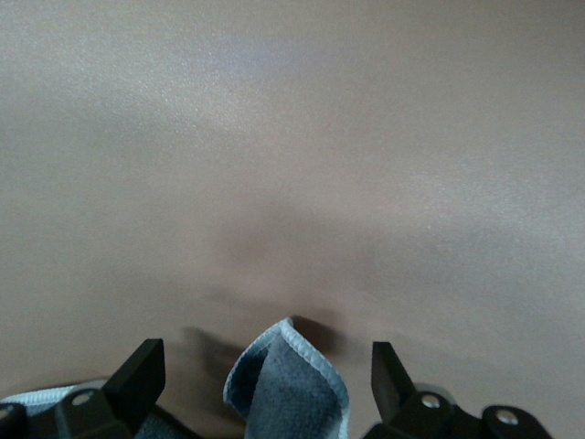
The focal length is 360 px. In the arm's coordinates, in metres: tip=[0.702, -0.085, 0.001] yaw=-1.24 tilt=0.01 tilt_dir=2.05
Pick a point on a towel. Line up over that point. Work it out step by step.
Towel: pixel (289, 393)
Spot straight below the gripper: (271, 349)
Gap right in the image ≈ 0.008 m
Gap up in the image ≈ -0.002 m
Image right, in the arm's axes = (cos(yaw), sin(yaw)) = (cos(-1.24), sin(-1.24)) = (0.325, -0.946)
Image up, in the arm's axes = (-sin(yaw), cos(yaw)) = (0.946, 0.325)
Move = gap right × image right + gap up × image up = 0.008 × (0.325, -0.946) + (-0.002) × (0.946, 0.325) = (0.001, -0.008) m
Target = tip + move = (0.702, -0.085) + (0.001, -0.008) = (0.703, -0.093) m
Distance to move = √(0.001² + (-0.008)²) = 0.008 m
Lined up before the move (within 0.02 m)? 0.008 < 0.02, so yes
